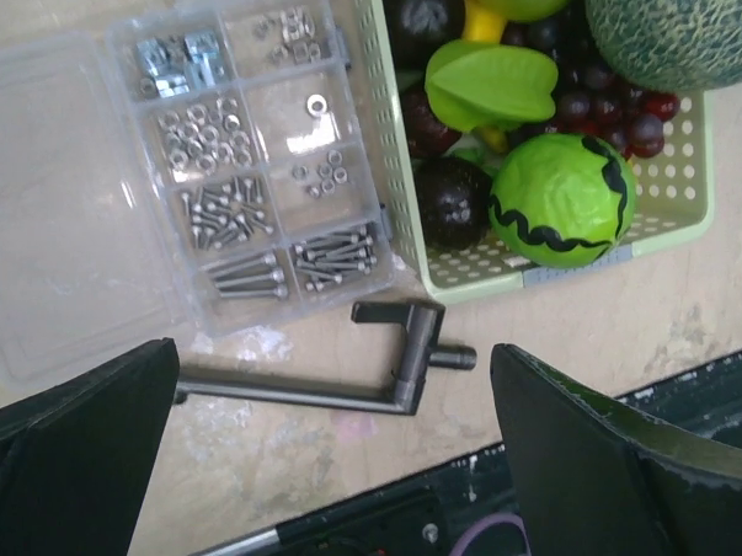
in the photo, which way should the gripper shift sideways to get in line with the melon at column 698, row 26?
Right
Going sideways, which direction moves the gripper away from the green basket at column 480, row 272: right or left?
Left
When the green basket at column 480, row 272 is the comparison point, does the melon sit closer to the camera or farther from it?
Closer
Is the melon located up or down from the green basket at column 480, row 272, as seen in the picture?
Up
